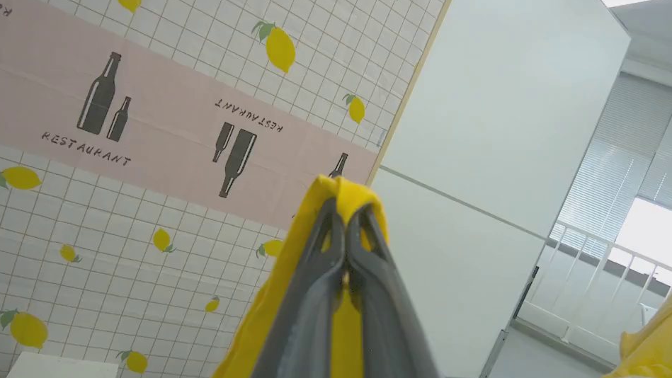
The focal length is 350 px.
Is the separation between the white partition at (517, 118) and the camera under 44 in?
no

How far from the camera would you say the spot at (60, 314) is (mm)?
Depth: 798 mm.

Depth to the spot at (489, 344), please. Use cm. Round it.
Around 177 cm.

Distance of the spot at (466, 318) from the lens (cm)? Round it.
About 164 cm.

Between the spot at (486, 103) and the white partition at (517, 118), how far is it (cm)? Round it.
I'd say 20 cm.

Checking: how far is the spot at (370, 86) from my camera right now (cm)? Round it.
98 cm.

